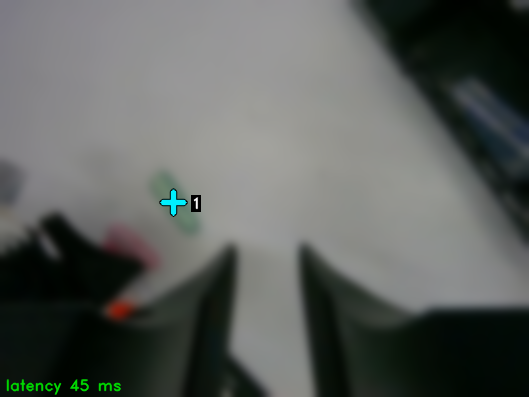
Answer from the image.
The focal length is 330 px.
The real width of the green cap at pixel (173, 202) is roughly 27 millimetres.
